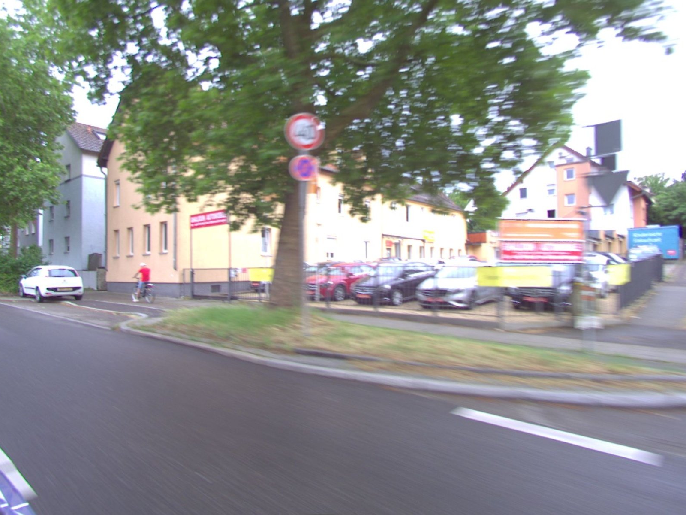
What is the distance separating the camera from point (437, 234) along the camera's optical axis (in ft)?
138

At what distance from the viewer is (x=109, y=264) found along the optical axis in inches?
1019

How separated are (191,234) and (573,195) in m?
40.2

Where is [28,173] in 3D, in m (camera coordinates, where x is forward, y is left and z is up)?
(18.72, 14.20, 3.68)

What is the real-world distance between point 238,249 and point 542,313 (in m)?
16.1

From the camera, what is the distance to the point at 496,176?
32.6ft

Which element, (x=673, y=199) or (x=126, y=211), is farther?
(x=673, y=199)

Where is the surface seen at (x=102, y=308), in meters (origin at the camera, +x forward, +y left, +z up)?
(15.87, 9.13, -1.89)

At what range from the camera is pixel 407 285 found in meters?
12.8

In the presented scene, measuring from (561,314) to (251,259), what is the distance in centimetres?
1690

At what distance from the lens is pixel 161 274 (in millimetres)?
21704

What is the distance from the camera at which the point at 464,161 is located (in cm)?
1091

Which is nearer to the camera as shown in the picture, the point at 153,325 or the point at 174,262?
the point at 153,325

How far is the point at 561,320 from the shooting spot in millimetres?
11283

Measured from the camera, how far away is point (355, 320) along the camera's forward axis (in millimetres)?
13002

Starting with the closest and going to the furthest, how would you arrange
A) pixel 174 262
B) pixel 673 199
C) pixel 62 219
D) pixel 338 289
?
pixel 338 289
pixel 174 262
pixel 62 219
pixel 673 199

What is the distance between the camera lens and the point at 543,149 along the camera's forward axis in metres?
8.52

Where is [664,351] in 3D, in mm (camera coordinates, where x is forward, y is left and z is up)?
(8382, -6072, -1735)

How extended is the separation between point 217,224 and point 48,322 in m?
8.54

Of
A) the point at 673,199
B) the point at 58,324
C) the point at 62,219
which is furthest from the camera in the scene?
the point at 673,199

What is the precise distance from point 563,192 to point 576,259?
38039 mm

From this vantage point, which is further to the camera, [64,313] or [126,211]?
[126,211]

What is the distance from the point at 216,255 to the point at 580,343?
17715 mm
